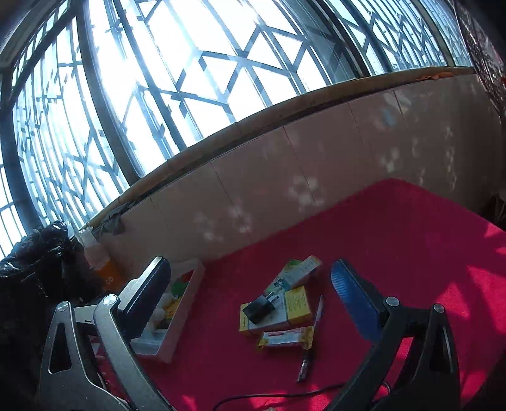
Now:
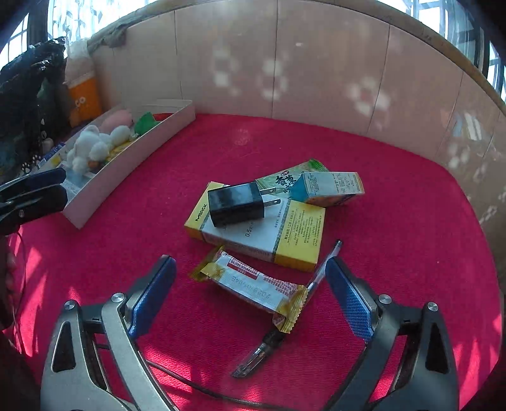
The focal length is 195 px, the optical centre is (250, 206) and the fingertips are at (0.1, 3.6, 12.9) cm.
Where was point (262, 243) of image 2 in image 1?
[280, 319]
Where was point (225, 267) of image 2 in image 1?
[268, 337]
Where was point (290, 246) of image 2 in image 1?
[293, 312]
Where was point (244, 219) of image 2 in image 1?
[266, 314]
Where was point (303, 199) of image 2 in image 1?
[290, 288]
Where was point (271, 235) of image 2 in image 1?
[282, 313]
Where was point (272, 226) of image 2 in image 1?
[281, 309]
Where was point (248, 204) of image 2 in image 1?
[264, 305]
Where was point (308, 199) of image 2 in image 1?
[291, 287]
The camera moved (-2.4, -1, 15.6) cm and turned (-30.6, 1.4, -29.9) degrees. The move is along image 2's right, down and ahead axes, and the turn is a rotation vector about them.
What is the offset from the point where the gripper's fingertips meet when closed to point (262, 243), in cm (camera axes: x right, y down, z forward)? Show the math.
Same point in image 1: (280, 319)
Lens distortion: too large to triangulate
Estimated depth ≈ 15.1 cm
Right of the camera = (x - centre x) * depth / focal length = (262 - 250) * 15.1 / 195 = 0.9 cm
Down from the camera = (y - centre y) * depth / focal length = (243 - 206) * 15.1 / 195 = 2.9 cm
From the fingertips = (right, down, depth) - fingertips = (0.9, 2.9, 15.1) - (0.1, 3.6, 12.9) = (0.8, -0.7, 2.2) cm
Between the fingers? no
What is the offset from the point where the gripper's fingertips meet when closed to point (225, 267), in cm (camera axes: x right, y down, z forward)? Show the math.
Same point in image 1: (268, 337)
Lens distortion: too large to triangulate
Estimated depth ≈ 13.4 cm
Right of the camera = (x - centre x) * depth / focal length = (225 - 250) * 13.4 / 195 = -1.7 cm
Down from the camera = (y - centre y) * depth / focal length = (267 - 206) * 13.4 / 195 = 4.2 cm
From the fingertips = (right, down, depth) - fingertips = (-1.7, 4.2, 13.4) - (0.1, 3.6, 12.9) = (-1.8, 0.6, 0.5) cm
Between the fingers? yes
